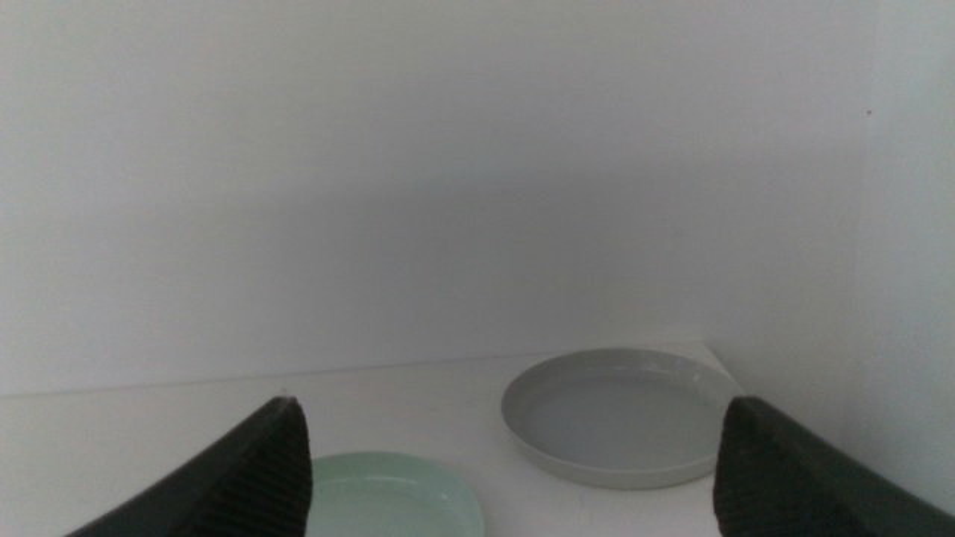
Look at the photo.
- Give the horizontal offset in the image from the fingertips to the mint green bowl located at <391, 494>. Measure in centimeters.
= left by 6.4
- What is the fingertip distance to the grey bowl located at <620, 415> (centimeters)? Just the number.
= 44.6
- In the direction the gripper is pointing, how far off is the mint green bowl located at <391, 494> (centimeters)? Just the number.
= 28.3
